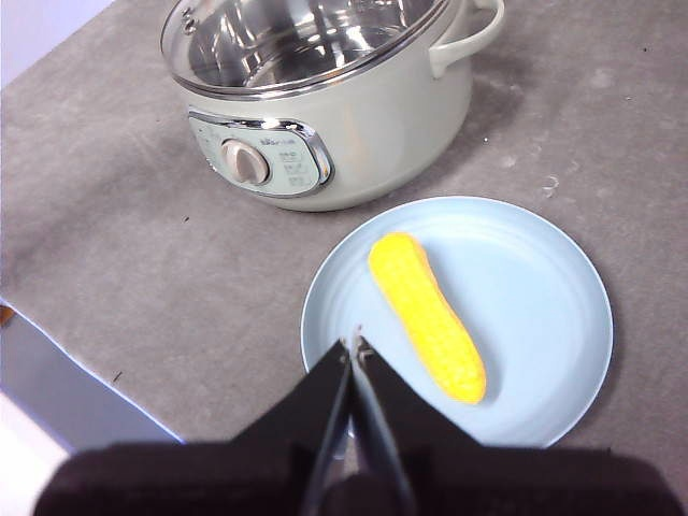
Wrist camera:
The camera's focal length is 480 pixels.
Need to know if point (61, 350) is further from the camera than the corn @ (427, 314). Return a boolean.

True

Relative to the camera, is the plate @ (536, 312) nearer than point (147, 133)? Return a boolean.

True

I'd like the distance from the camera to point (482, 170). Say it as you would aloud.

Forty-two centimetres

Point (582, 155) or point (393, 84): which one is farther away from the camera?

Point (582, 155)

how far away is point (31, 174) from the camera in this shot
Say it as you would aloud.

Fifty-seven centimetres

